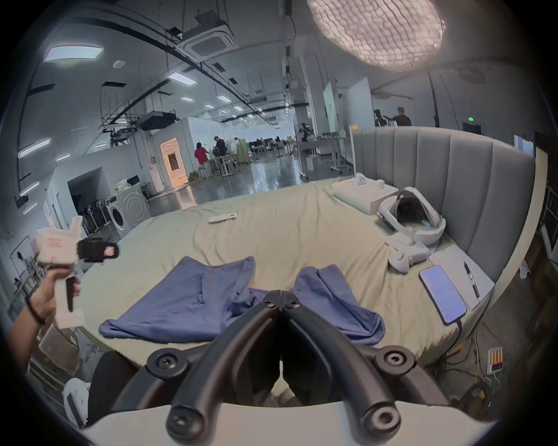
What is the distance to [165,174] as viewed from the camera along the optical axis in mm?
6523

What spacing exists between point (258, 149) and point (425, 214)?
7.002 m

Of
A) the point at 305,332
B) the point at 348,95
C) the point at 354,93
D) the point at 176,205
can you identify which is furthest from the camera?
the point at 176,205

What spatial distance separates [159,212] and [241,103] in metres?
5.833

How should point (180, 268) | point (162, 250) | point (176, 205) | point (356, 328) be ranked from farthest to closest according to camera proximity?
1. point (176, 205)
2. point (162, 250)
3. point (180, 268)
4. point (356, 328)

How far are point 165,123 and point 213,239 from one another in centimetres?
822.5

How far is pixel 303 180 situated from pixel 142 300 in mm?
3110

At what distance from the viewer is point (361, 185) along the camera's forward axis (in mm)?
679

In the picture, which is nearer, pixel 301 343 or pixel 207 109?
pixel 301 343

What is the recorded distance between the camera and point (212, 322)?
31.2 cm

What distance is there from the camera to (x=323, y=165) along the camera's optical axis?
14.097 feet

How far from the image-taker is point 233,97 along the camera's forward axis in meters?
5.845

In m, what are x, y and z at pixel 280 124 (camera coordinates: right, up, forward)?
(0.046, 4.283, 6.375)

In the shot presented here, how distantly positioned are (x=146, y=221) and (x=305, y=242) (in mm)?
1464

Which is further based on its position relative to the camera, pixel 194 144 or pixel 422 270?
pixel 194 144

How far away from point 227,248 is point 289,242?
232 mm

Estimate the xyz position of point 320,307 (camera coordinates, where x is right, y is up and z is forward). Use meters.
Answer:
(0.086, -0.174, 0.308)

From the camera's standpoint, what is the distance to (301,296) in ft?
1.139

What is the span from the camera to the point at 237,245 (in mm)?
603

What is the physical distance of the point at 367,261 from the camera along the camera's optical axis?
401 millimetres

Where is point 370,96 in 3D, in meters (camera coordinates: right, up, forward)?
(1.415, 1.957, 1.787)

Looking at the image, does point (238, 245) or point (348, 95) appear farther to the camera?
point (348, 95)

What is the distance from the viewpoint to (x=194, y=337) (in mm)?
272
